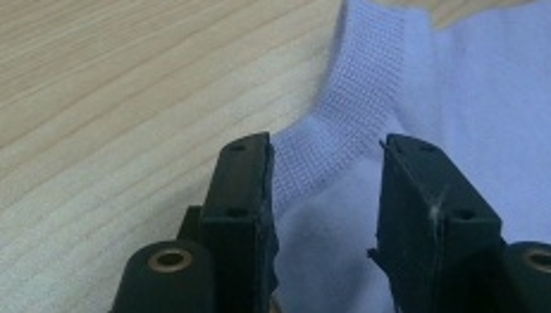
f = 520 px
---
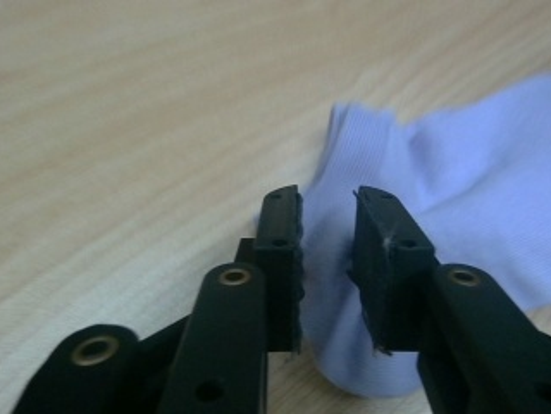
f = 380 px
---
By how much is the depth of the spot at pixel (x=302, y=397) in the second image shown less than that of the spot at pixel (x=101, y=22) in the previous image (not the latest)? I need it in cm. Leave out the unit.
4
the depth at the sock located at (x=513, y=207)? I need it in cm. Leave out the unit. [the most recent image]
11
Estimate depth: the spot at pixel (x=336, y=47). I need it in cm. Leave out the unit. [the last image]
19
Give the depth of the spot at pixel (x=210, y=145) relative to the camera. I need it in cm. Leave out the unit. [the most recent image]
16
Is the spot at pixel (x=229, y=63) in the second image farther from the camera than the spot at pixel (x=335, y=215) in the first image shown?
yep
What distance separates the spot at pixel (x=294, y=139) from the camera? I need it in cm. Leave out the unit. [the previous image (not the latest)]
12
